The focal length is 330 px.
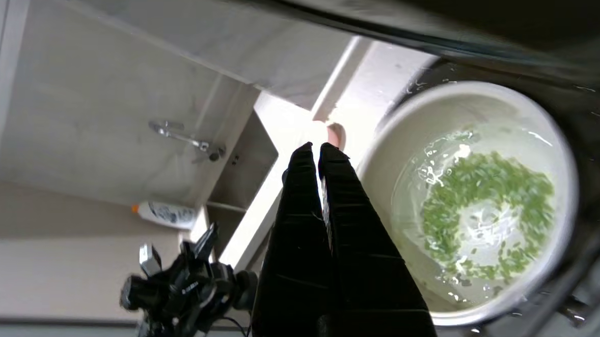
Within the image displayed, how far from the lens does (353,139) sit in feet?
2.340

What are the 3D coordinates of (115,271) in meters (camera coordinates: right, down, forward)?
(-0.720, 0.402, 1.263)

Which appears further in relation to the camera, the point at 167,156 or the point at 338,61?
the point at 167,156

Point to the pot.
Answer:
(406, 122)

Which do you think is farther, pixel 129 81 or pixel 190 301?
pixel 129 81

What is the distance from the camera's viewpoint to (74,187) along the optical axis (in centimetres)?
140.6

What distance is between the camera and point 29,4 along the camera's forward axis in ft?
3.456

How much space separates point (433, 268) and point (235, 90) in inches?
47.51

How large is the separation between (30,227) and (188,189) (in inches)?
24.28

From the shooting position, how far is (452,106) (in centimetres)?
34.0

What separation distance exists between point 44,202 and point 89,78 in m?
0.560

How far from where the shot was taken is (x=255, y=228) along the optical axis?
40.58 inches

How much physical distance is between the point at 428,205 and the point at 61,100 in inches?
53.45

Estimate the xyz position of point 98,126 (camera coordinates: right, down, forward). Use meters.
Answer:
(-0.811, -0.169, 1.309)

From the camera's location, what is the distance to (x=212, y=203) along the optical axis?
166.0 cm

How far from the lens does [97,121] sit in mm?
1299

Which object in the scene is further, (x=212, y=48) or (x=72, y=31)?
(x=72, y=31)

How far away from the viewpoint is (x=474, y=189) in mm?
388
